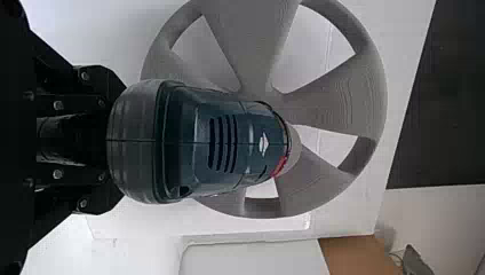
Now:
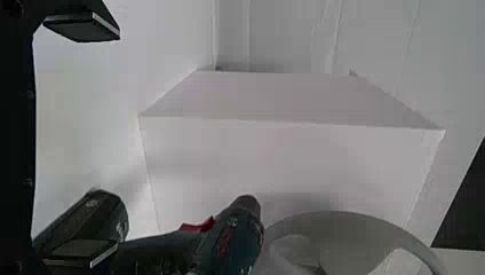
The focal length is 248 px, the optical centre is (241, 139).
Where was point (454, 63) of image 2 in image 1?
out of view
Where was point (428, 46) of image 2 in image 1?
out of view
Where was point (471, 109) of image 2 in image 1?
[406, 28]
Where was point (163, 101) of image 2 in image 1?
out of view
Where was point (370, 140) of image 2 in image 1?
out of view
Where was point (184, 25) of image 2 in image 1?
out of view
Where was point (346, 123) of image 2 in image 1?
out of view
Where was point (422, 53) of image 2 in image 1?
out of view
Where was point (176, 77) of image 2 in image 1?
out of view
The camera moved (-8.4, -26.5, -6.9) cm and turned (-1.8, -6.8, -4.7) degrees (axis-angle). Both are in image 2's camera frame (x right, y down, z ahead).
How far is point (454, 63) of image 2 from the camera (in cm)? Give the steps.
In image 1: out of view, so can't triangulate
Estimated depth ≈ 79.5 cm
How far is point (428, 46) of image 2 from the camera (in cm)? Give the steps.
In image 1: out of view, so can't triangulate
Estimated depth ≈ 77.9 cm
